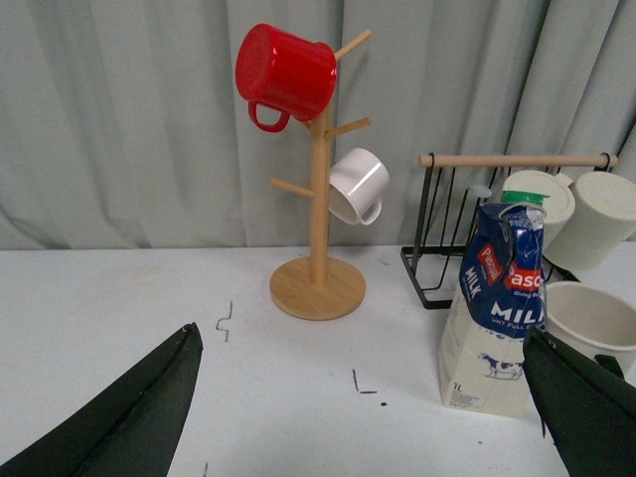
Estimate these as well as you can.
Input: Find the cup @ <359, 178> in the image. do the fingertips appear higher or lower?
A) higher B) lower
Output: B
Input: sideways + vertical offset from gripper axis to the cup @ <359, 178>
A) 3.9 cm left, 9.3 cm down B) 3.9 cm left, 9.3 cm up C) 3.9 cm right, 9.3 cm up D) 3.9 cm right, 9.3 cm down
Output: D
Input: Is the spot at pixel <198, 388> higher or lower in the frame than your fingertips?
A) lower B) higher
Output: A
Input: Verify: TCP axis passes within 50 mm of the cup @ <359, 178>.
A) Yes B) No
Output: B
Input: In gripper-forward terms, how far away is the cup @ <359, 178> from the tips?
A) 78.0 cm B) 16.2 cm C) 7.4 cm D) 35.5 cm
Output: D
